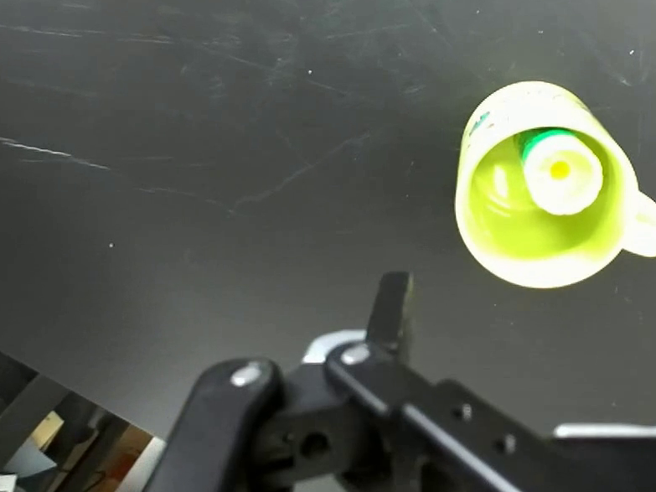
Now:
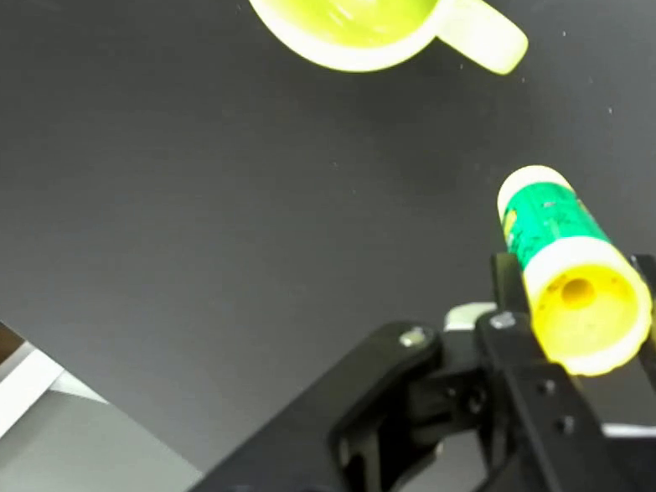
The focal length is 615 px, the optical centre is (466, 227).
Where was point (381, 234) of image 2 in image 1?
[537, 352]
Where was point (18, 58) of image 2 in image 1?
[223, 259]
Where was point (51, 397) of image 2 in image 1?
out of view
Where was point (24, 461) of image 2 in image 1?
out of view
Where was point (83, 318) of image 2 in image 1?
hidden
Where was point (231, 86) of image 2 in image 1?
[403, 256]
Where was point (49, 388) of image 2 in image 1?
hidden
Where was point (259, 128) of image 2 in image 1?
[428, 285]
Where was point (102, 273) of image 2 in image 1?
hidden
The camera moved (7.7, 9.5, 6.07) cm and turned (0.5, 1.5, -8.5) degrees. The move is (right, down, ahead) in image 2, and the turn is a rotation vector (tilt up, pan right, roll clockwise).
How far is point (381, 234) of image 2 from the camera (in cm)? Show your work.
Match in image 1: (537, 352)
Lens distortion: small
With the camera's turn undone = (537, 352) rotated by (-0.5, -1.5, 8.5) degrees = (501, 365)
Disparity in y = 365 - 234 = 131 px
Pixels from centre = 365 - 227 = 138 px
Depth = (focal length * move down - pixels from centre * move ahead) / disparity = (615 * 9.5 - 138 * 6.07) / 131 = (5842.5 - 837.66) / 131 = 5004.84 / 131 = 38.2 cm
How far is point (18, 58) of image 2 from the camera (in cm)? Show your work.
Match in image 1: (223, 259)
Lens distortion: small
With the camera's turn undone = (223, 259) rotated by (-0.5, -1.5, 8.5) degrees = (202, 227)
Disparity in x = 202 - 18 = 184 px
Pixels from centre = 202 - 466 = -264 px
Depth = (focal length * move right - pixels from centre * move ahead) / disparity = (615 * 7.7 - (-264) * 6.07) / 184 = (4735.5 - (-1602.48)) / 184 = 6337.98 / 184 = 34.4 cm
